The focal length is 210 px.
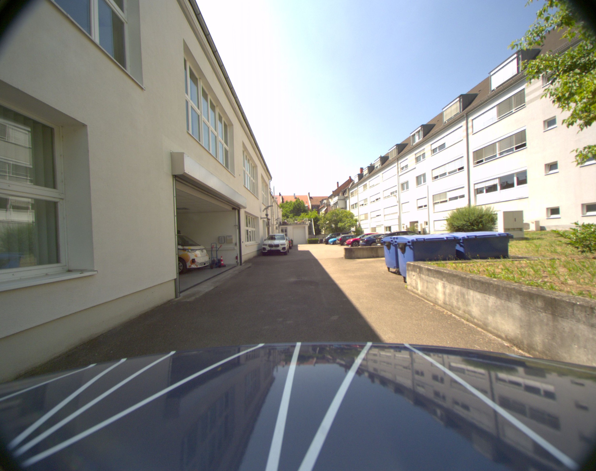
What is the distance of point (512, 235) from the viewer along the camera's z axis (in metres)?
11.7

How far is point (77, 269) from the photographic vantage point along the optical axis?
3.19 m

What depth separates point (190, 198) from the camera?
7102mm

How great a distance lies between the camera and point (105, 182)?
3560 millimetres

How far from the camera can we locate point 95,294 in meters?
3.30

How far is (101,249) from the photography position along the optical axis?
3.43 metres

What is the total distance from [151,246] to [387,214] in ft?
120

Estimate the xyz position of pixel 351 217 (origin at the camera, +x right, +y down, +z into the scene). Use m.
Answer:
(11.79, -4.59, 46.90)

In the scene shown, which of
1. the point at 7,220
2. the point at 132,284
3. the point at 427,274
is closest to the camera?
the point at 7,220

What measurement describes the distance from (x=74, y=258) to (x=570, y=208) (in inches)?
923

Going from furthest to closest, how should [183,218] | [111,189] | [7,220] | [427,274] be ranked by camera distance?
[183,218]
[427,274]
[111,189]
[7,220]

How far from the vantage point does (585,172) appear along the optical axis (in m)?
3.66

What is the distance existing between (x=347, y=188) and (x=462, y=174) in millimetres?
33922

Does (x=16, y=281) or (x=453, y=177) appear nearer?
(x=16, y=281)

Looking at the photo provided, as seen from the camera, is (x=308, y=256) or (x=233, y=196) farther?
(x=308, y=256)

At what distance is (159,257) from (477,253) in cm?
761

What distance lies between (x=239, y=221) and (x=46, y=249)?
849 centimetres

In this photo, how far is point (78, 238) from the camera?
10.4ft

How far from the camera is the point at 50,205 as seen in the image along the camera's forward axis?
3.12 meters

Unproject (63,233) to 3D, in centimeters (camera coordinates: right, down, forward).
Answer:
(-359, -7, 318)

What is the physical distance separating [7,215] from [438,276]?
697 cm

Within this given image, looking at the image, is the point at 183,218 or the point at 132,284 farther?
the point at 183,218

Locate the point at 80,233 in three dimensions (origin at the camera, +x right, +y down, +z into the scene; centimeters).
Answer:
(-331, -7, 318)
